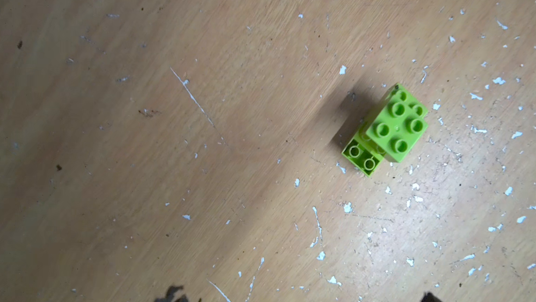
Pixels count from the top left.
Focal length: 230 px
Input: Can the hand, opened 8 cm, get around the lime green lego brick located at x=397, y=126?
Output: yep
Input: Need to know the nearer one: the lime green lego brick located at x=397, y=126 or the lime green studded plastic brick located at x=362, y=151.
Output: the lime green lego brick
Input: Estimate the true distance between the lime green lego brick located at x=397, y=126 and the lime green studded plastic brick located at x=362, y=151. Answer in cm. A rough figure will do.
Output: 5 cm
